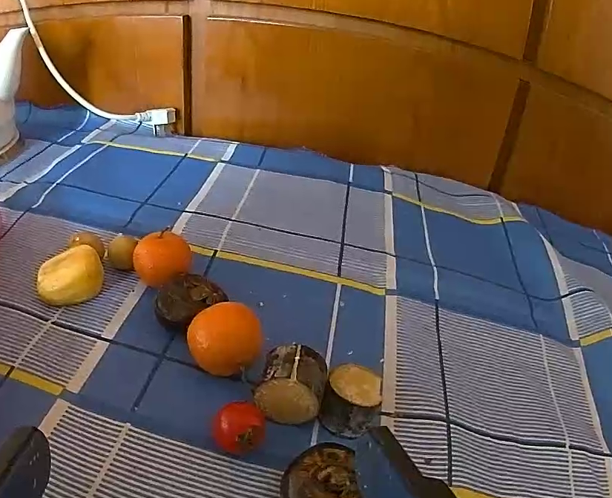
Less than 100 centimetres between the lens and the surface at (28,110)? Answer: yep
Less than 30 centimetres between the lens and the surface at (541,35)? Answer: nope
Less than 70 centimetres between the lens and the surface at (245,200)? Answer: yep
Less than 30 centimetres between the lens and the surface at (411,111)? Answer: nope
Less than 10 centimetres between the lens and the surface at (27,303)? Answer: nope
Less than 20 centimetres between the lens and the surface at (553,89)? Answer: nope
